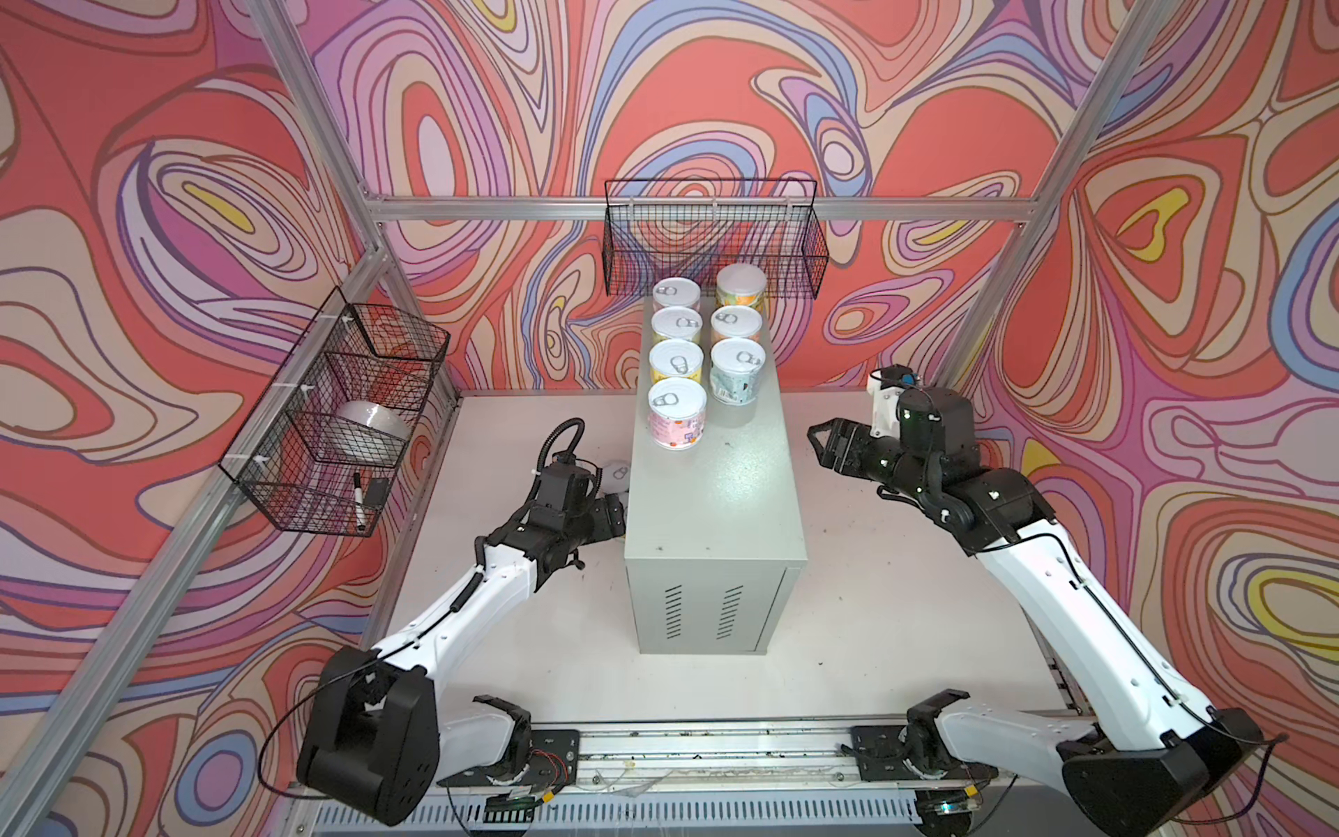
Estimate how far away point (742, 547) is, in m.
0.587
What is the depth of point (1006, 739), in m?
0.546
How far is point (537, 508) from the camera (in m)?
0.661
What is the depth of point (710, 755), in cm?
76.3
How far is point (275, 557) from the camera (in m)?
0.723
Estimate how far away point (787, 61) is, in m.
0.785
